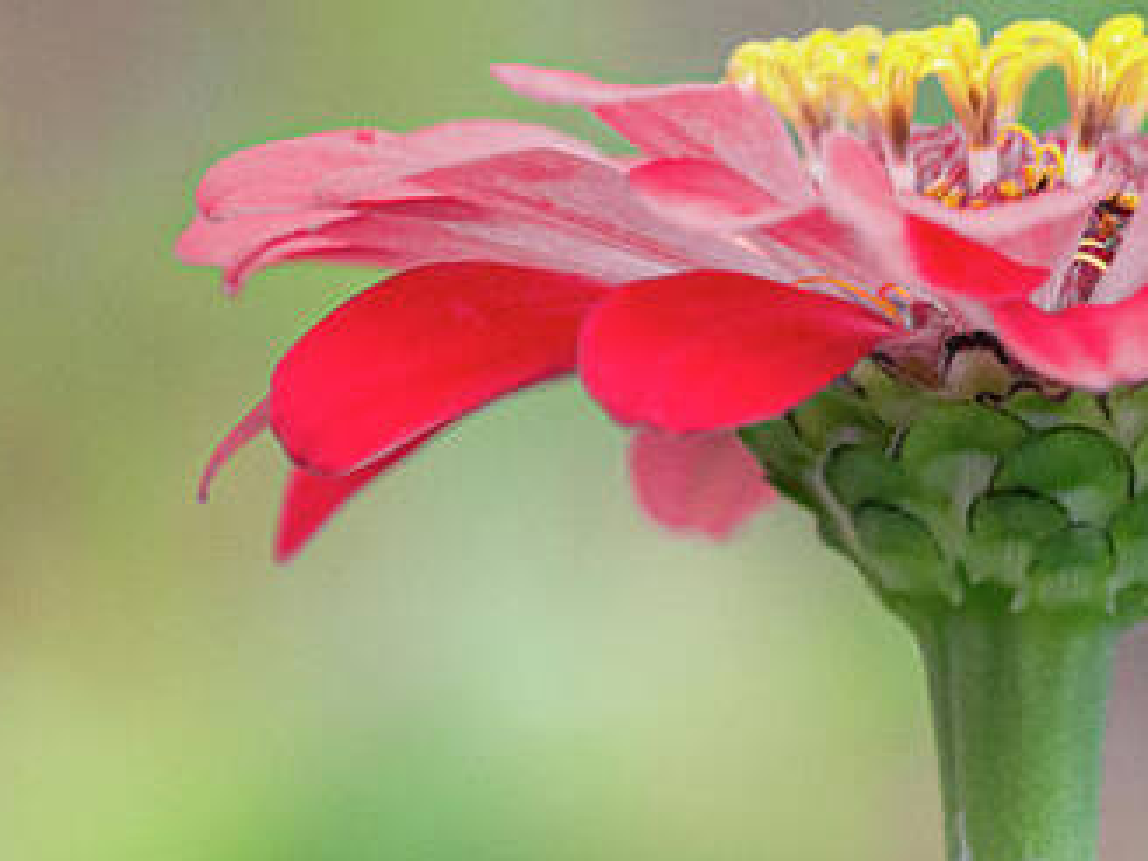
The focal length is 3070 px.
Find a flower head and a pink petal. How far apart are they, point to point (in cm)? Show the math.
Flower head: pixel (1020, 257), depth: about 10.6 cm
Pink petal: pixel (358, 162), depth: about 11.6 cm
Gap across the image: about 2.5 cm
Depth gap = 11.6 - 10.6 = 1.0 cm
Straight-line distance = sqrt(gap across the image^2 + depth gap^2) = sqrt(2.5^2 + 1.0^2) = 2.7 cm
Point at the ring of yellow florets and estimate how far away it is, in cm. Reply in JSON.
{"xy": [1002, 78], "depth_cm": 12.7}
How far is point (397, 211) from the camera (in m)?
0.113
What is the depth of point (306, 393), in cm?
11.0
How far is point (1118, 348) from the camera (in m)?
0.102
